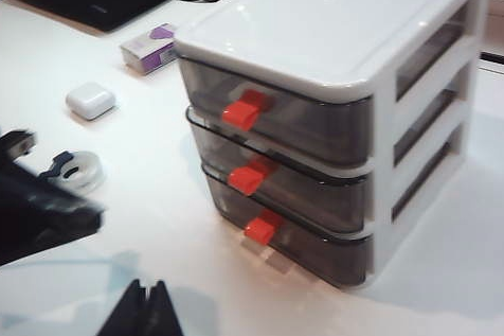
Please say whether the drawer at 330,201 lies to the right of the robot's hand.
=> yep
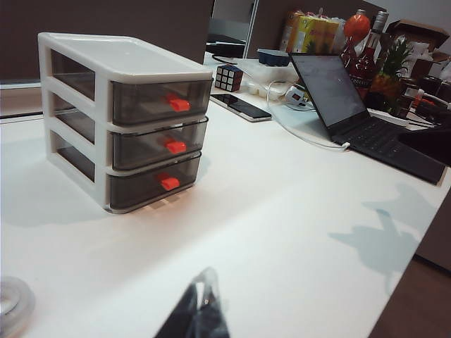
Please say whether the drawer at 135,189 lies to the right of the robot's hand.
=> nope
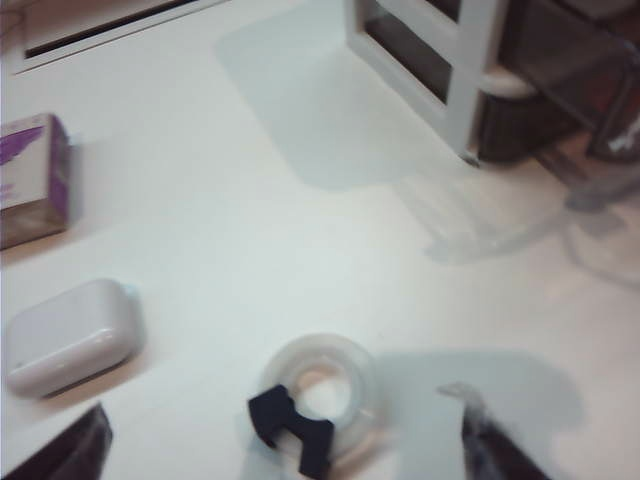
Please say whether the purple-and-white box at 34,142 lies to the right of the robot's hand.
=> nope
